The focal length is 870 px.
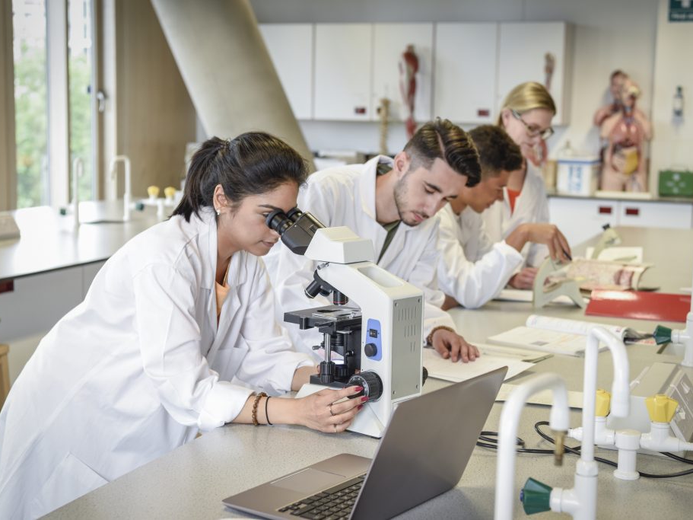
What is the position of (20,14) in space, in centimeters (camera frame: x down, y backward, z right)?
(-172, -606, -228)

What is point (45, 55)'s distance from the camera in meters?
6.50

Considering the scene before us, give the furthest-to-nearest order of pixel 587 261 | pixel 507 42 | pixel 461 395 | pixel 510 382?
pixel 507 42 > pixel 587 261 > pixel 510 382 > pixel 461 395

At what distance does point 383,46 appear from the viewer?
7.20 metres

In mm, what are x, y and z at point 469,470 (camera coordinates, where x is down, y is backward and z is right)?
(372, -1527, 217)

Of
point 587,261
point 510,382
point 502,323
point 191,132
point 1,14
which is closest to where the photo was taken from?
point 510,382

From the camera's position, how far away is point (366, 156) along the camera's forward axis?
7724 mm

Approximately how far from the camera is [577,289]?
318 cm

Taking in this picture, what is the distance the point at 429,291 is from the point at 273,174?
1.16 meters

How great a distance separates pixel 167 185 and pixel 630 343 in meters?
5.89

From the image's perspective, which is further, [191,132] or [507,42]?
[191,132]

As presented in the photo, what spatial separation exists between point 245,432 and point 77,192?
3078 millimetres

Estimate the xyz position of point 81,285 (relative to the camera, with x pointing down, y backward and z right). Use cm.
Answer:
(11, -379, -117)

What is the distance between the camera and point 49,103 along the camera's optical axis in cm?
655

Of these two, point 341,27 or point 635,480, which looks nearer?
point 635,480

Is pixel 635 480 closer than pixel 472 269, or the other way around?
pixel 635 480

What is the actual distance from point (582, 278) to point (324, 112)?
439 cm

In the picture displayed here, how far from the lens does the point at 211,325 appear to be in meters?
1.97

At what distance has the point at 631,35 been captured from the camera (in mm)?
7003

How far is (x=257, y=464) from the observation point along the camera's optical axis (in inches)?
60.4

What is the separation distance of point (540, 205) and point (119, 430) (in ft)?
8.92

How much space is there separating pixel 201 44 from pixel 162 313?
4.01 metres

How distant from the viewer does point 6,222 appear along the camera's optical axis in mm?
4195
